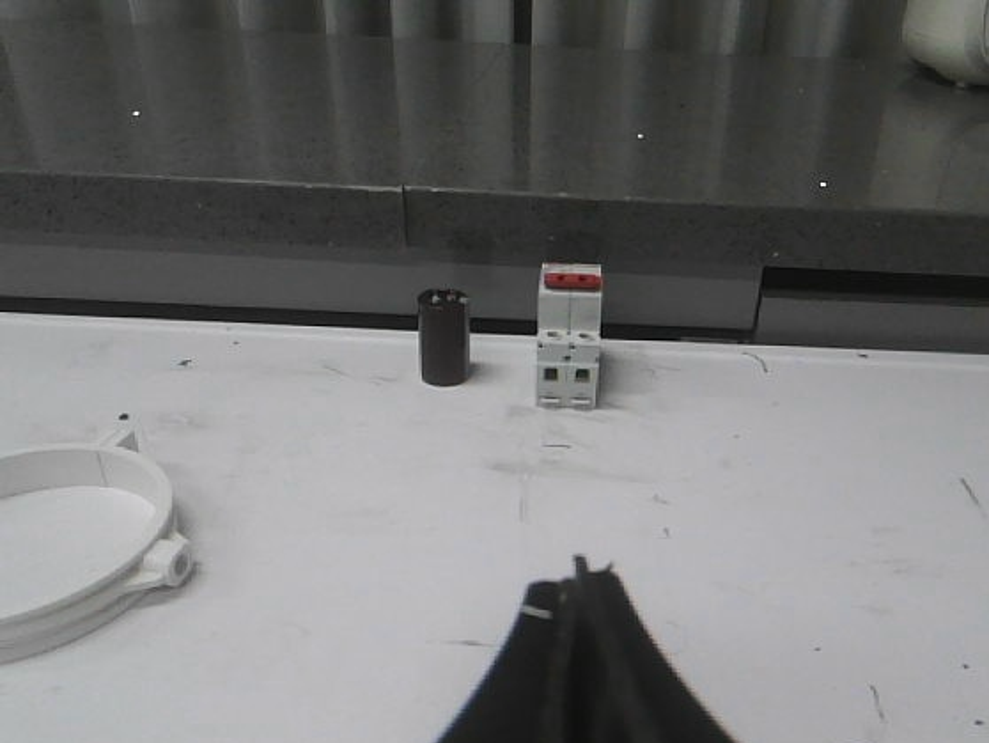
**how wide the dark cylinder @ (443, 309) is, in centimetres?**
2.9 centimetres

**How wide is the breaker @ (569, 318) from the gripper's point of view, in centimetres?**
3.6 centimetres

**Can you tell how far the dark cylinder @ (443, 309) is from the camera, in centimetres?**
49.7 centimetres

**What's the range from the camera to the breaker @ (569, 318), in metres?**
0.488 metres

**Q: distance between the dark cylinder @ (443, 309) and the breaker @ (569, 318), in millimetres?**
72 millimetres

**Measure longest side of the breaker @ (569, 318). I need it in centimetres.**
8.1 centimetres

